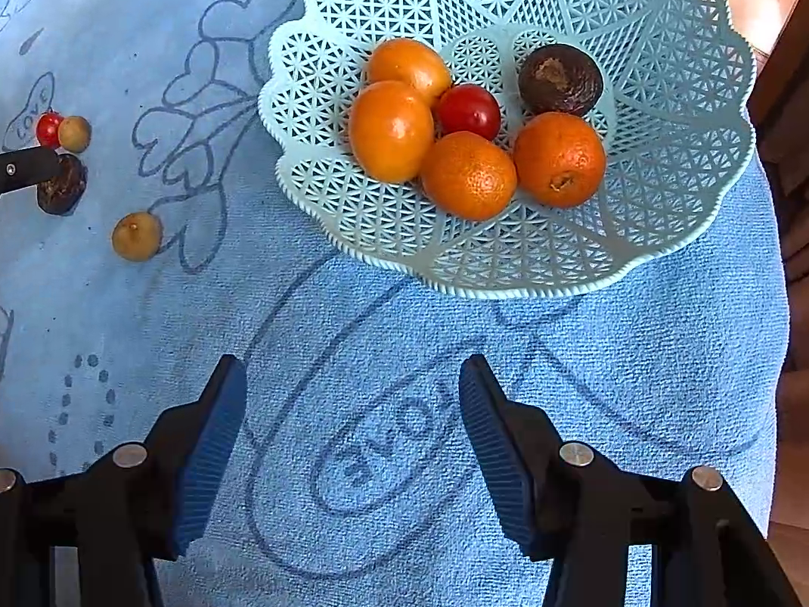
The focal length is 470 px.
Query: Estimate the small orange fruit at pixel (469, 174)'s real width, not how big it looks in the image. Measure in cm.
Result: 3.6 centimeters
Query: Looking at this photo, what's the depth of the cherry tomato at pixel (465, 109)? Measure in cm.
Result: 18.6 centimeters
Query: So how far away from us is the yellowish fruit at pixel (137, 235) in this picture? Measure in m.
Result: 0.222 meters
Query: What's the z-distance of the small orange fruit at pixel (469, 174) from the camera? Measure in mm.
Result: 168 millimeters
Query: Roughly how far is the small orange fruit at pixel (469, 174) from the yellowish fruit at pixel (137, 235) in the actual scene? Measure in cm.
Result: 16.4 centimeters
